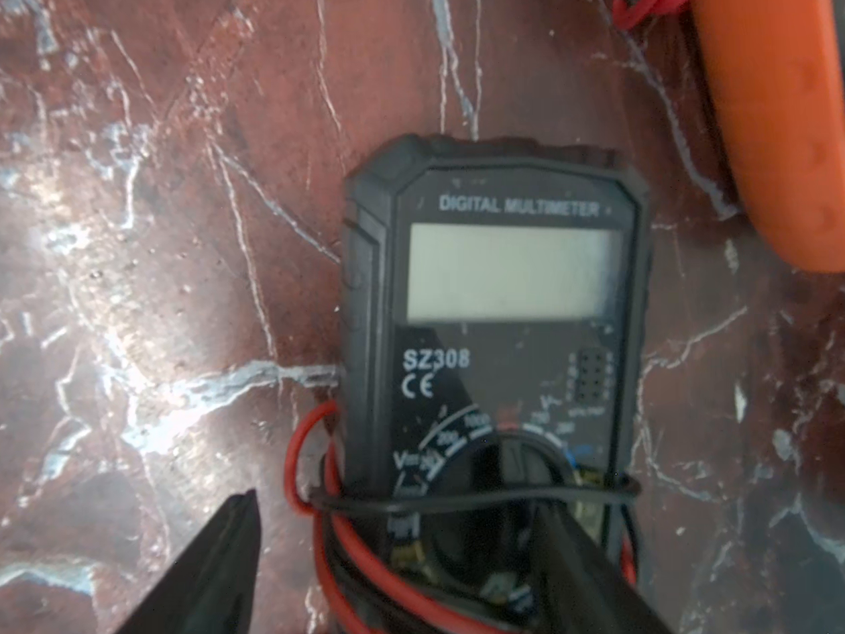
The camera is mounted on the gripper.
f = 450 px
Q: Is the matte black rectangular multimeter left or right of the gripper, and by how much?
A: Estimate: 0.020 m to the right.
Q: How far is the matte black rectangular multimeter beyond where the jaws currently end, along the gripper axis?
A: 0.014 m along the approach axis.
